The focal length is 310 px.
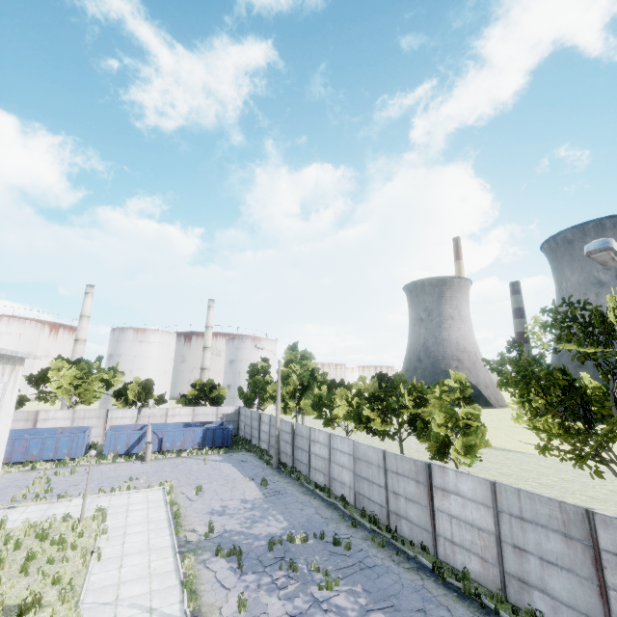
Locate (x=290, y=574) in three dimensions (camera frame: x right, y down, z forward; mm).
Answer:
(-677, 10076, 11703)

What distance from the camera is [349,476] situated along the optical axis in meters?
19.0

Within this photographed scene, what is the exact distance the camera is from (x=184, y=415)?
38062 millimetres

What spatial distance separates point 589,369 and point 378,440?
2235 inches

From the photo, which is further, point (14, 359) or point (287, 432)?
point (287, 432)

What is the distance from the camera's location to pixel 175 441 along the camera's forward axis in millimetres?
30938

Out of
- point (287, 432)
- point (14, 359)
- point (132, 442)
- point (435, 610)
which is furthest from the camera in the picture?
point (132, 442)

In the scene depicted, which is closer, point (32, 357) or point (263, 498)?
point (32, 357)

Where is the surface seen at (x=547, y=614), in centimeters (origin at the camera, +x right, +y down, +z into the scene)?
(740, 949, 956)

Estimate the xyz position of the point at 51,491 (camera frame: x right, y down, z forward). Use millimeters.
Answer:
(-16409, 11668, 19703)

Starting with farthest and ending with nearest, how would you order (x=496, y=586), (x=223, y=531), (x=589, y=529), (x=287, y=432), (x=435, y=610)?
1. (x=287, y=432)
2. (x=223, y=531)
3. (x=496, y=586)
4. (x=435, y=610)
5. (x=589, y=529)

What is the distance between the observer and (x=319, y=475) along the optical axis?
72.1 feet

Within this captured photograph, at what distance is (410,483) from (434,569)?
3199 mm

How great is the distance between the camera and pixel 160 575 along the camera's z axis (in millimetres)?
11648

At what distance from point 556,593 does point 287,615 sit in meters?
8.30

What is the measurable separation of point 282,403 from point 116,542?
1868 centimetres

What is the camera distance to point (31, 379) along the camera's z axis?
119 ft

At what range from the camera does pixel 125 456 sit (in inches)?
1090

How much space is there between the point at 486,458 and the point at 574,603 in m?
24.8

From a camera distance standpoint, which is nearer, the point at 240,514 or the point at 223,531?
the point at 223,531

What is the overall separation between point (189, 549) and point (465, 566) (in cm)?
1127

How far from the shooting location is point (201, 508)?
17.7 m

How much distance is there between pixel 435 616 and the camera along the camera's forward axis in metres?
9.84
